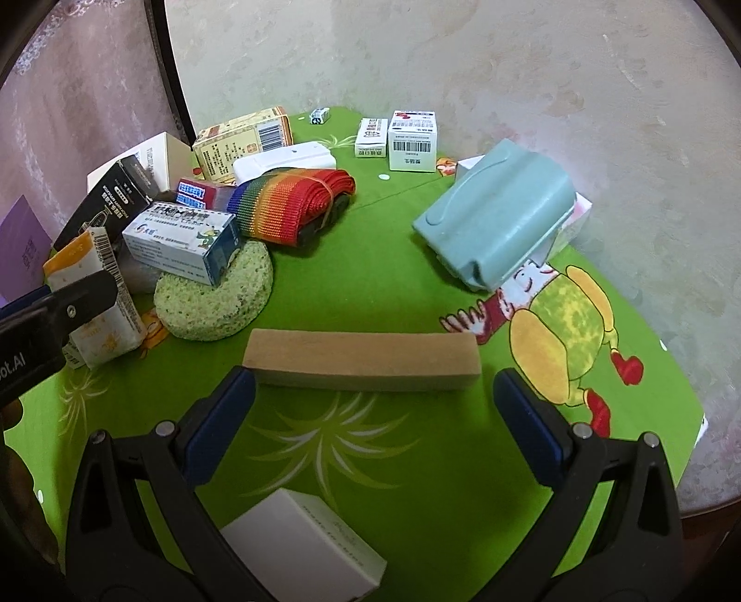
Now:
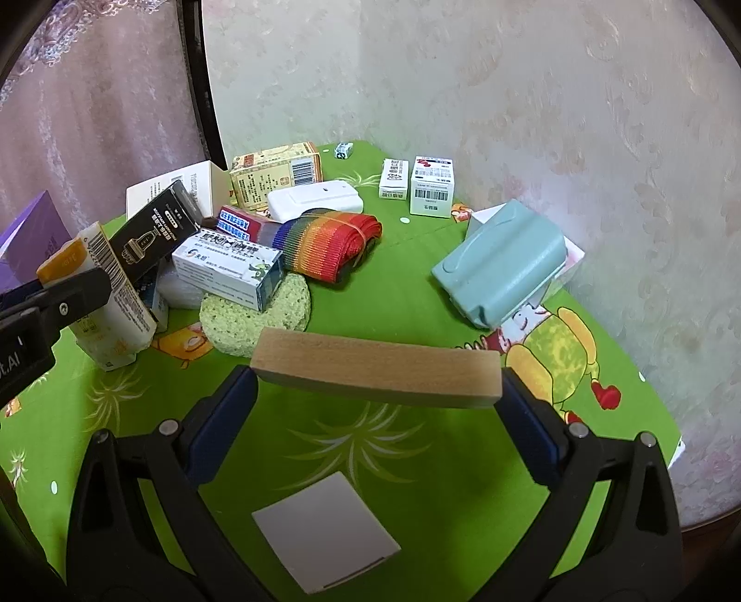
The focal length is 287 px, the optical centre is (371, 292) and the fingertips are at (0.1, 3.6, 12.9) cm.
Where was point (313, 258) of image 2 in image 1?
[270, 219]
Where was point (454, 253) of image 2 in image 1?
[438, 203]
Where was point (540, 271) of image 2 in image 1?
[545, 216]
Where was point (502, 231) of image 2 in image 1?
[494, 173]
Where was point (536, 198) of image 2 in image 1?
[531, 146]
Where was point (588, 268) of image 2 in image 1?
[596, 222]
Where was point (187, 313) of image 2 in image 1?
[147, 298]
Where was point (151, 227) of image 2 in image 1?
[102, 206]
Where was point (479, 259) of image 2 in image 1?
[469, 206]
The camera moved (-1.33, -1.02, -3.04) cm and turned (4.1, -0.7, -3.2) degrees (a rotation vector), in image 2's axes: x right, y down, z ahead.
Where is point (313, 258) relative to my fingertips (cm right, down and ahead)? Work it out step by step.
Match in image 1: (270, 219)
Lens distortion: too large to triangulate
Estimated depth ≈ 17.8 cm
Right of the camera = (x - centre x) * depth / focal length = (313 - 371) * 17.8 / 287 = -3.6 cm
Down from the camera = (y - centre y) * depth / focal length = (258 - 292) * 17.8 / 287 = -2.1 cm
From the fingertips = (right, down, depth) - fingertips = (-3.6, -2.1, 17.8) - (0.1, 3.6, 12.9) = (-3.7, -5.7, 4.9) cm
Between the fingers? no
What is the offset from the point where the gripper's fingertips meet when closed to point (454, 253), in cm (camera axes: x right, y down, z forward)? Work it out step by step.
Match in image 1: (438, 203)
Lens distortion: too large to triangulate
Estimated depth ≈ 18.0 cm
Right of the camera ≈ 5.4 cm
Down from the camera ≈ -2.5 cm
From the fingertips = (right, down, depth) - fingertips = (5.4, -2.5, 18.0) - (0.1, 3.6, 12.9) = (5.3, -6.1, 5.1) cm
Between the fingers? no
